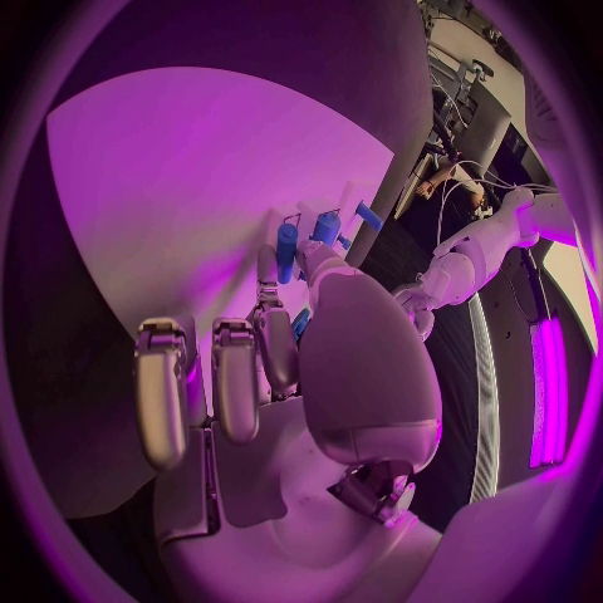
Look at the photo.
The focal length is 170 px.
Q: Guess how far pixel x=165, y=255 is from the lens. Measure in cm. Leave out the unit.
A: 6.8
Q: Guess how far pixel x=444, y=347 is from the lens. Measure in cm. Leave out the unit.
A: 130.3
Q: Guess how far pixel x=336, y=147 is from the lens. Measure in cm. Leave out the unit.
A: 11.8
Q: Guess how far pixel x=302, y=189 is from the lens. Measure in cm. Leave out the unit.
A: 12.0
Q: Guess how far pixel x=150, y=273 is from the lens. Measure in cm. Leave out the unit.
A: 6.5
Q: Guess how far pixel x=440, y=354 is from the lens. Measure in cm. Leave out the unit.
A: 123.2
